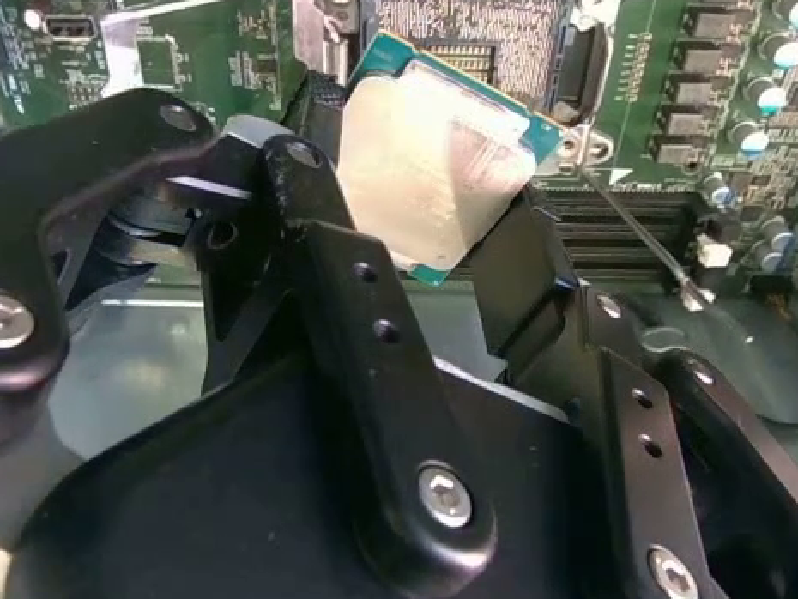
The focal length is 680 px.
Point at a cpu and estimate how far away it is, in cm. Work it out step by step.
Position in the image: (431, 167)
Edges: (342, 117), (503, 210)
Apparent span = sqrt((503 - 342)**2 + (210 - 117)**2) = 186 px
Physical span ~ 4.1 cm
Depth = focal length * physical span / apparent span = 680 * 4.1 / 186 = 15.0 cm
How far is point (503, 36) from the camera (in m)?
0.193
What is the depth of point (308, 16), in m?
0.182
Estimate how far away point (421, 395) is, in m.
0.071
